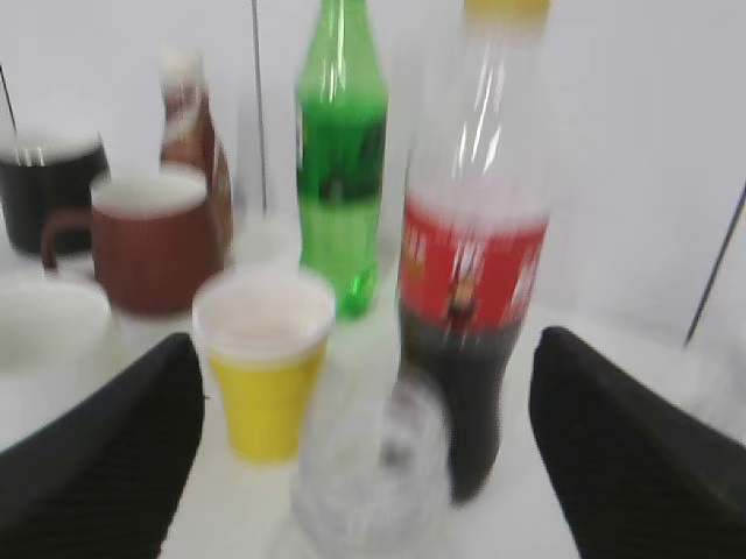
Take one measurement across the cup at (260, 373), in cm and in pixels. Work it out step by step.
Actual size ~ 11.8 cm
Opposite edges: (257, 460), (265, 269)
Size in the image = sqrt((265 - 257)**2 + (460 - 269)**2) = 191 px
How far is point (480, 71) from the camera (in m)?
0.238
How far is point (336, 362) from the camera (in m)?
0.442
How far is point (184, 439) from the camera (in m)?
0.111
